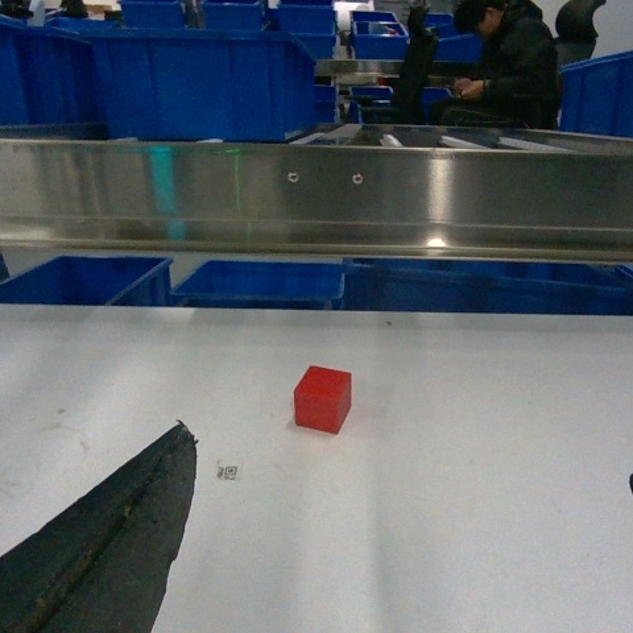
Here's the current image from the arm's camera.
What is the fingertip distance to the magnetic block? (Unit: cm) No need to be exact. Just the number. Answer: 30
